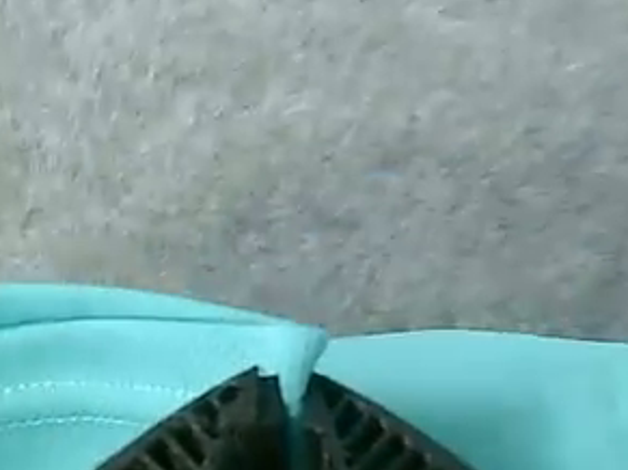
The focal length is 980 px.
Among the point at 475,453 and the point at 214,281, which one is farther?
the point at 214,281

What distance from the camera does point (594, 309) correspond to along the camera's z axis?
0.595 ft

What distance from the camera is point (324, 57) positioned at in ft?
0.68

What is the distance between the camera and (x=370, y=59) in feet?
0.67

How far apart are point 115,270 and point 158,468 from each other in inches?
4.61

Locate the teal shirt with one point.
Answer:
[581,445]

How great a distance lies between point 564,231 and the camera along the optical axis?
0.607ft

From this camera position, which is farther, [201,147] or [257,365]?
[201,147]

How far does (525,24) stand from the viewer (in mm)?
192

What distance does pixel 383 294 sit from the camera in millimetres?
197

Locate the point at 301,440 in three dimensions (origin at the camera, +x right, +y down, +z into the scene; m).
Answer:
(-0.002, 0.027, 0.127)

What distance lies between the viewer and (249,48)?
8.44 inches

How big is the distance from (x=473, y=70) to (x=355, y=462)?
0.10 m

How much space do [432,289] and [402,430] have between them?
76mm

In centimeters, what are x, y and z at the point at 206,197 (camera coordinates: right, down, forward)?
(-2.4, -0.8, 21.6)

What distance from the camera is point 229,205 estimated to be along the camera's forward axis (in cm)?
21.4

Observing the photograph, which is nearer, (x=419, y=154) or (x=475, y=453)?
(x=475, y=453)

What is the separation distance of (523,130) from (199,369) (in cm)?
8.7
